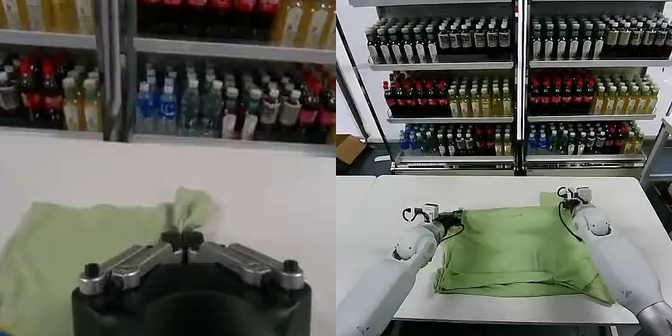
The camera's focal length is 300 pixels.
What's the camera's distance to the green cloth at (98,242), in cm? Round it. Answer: 22 centimeters
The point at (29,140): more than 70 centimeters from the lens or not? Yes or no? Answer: no
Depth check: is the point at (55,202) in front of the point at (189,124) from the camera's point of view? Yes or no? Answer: yes
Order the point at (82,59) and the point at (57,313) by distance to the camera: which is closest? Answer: the point at (57,313)
